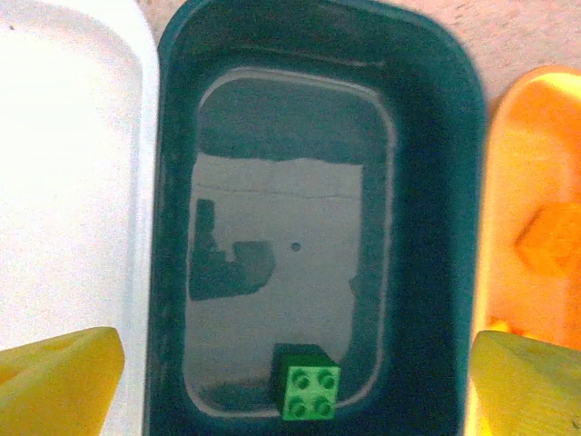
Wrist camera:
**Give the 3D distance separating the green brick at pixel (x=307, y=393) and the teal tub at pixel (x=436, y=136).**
I'd say 16.8 centimetres.

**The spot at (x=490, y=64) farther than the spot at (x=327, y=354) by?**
The spot at (x=490, y=64) is farther by 3.7 centimetres.

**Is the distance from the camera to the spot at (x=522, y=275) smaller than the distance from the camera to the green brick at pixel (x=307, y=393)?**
no

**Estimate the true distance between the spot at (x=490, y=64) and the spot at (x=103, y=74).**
About 26.5 centimetres, straight-line.

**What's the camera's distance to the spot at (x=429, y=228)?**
21.1 centimetres, roughly.

